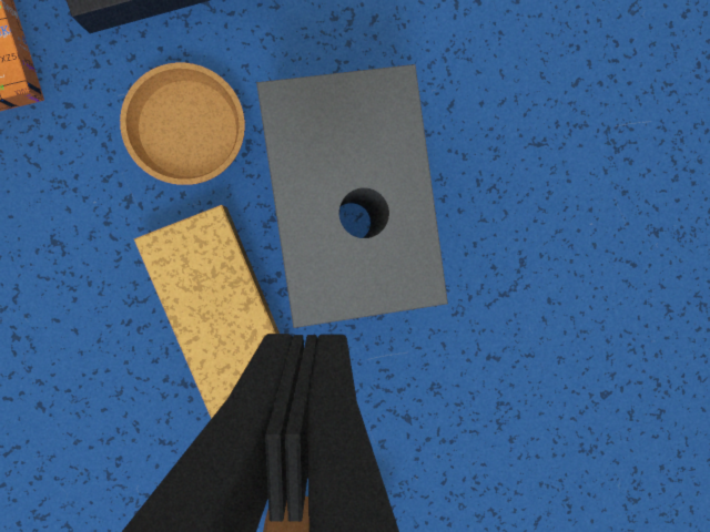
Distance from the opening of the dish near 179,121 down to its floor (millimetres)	10 millimeters
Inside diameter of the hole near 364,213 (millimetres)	21 millimeters
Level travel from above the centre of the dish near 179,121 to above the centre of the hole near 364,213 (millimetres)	99 millimeters
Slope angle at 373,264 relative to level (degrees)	0 deg
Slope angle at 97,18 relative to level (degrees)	90 deg
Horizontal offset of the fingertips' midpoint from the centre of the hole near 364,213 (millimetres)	48 millimeters
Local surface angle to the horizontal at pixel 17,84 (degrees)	0 deg
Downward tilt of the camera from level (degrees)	85 deg
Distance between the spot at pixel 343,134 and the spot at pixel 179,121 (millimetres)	106 millimeters
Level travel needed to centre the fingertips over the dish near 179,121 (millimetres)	110 millimeters
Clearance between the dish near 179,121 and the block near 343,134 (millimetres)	12 millimeters
